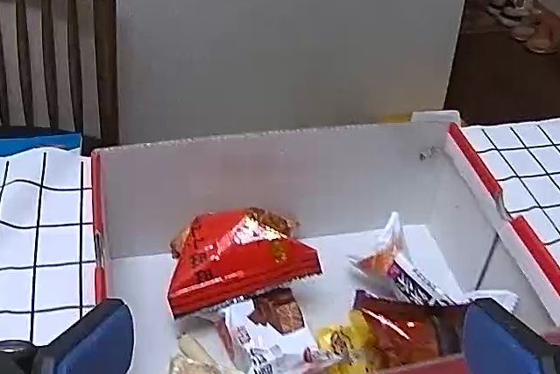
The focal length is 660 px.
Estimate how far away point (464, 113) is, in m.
2.15
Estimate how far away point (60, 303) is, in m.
0.45
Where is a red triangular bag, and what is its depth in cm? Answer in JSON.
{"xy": [240, 264], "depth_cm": 42.9}
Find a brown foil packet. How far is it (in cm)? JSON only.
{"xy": [408, 331], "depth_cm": 37.5}
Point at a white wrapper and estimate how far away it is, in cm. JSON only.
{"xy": [258, 341], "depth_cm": 40.5}
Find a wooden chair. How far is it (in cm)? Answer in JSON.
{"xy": [5, 41], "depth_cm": 110.4}
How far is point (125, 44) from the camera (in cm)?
121.1
